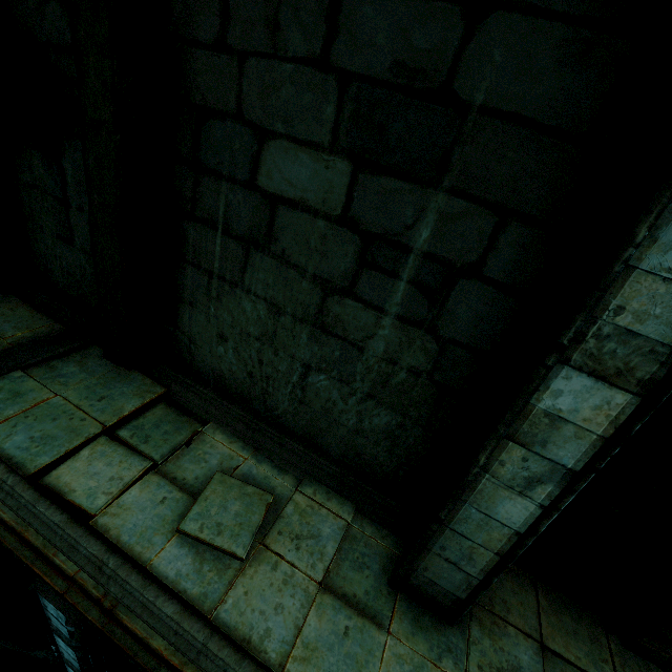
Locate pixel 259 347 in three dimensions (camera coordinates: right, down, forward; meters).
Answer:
(-1.03, 0.15, 4.57)

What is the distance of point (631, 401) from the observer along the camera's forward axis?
234 cm

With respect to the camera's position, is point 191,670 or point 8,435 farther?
point 8,435

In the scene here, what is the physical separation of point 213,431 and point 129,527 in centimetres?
152

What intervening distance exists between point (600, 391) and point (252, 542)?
363 centimetres

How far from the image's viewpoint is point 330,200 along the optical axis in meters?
3.41

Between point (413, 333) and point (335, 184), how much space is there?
1.71m

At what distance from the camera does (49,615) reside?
11.1ft

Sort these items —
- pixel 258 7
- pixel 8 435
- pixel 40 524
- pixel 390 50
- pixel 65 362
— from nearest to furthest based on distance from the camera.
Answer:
pixel 390 50 < pixel 258 7 < pixel 40 524 < pixel 8 435 < pixel 65 362

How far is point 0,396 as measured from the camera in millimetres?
4320

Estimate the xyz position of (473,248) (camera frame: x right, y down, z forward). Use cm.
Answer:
(124, -80, 305)

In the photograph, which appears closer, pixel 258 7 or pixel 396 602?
pixel 258 7

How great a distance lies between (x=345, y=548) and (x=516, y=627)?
205 centimetres

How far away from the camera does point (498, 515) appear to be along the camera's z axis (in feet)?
9.86

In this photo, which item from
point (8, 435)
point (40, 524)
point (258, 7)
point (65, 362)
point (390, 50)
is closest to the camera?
point (390, 50)

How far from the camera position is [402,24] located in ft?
8.70

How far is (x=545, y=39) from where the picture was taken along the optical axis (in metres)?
2.36

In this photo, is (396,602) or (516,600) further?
(516,600)

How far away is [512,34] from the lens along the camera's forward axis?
2.42 meters

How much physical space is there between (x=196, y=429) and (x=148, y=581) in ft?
6.21

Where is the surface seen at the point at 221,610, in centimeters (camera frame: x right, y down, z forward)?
(-109, 261, 319)

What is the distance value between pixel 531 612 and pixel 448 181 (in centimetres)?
487

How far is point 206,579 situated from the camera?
3.35m
